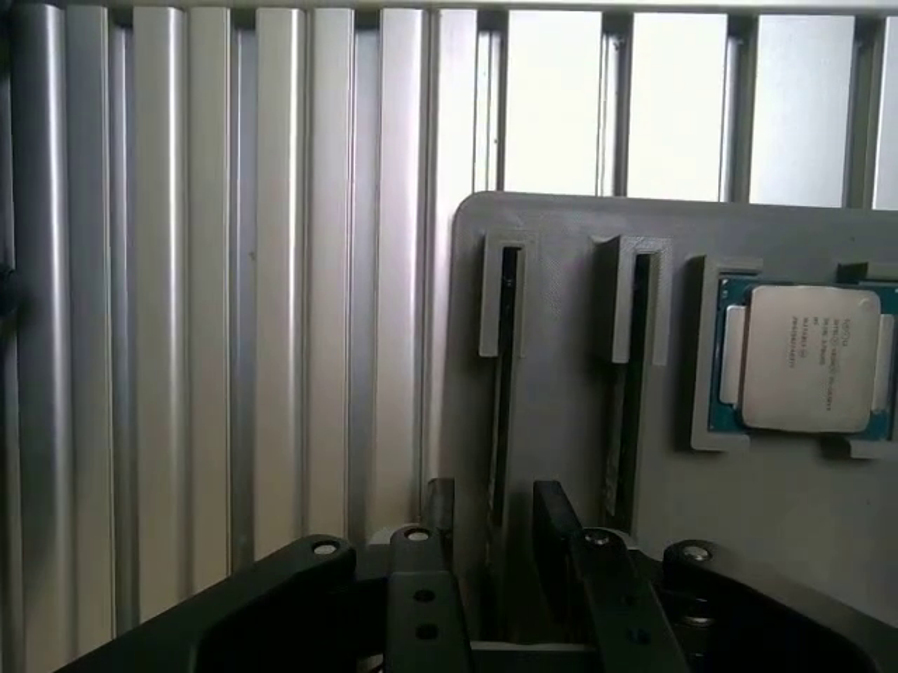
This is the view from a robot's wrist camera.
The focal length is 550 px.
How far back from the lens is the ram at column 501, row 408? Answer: ~0.167 meters
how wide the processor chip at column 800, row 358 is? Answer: ~0.038 meters
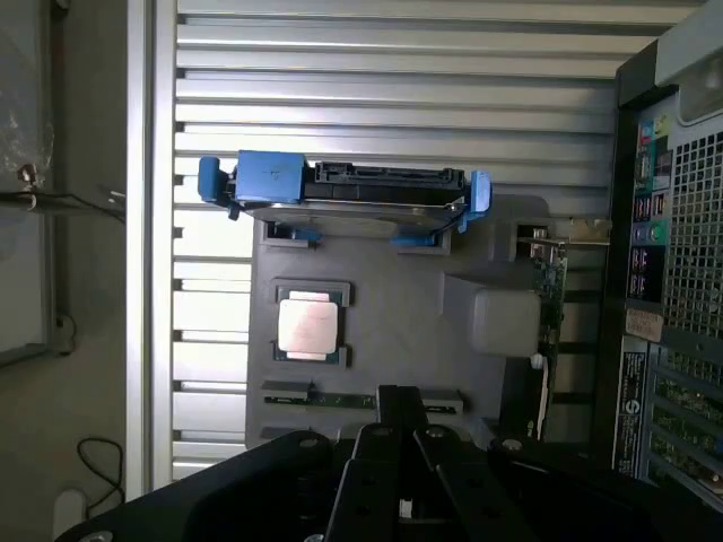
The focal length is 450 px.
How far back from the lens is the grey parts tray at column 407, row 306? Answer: ~0.330 meters
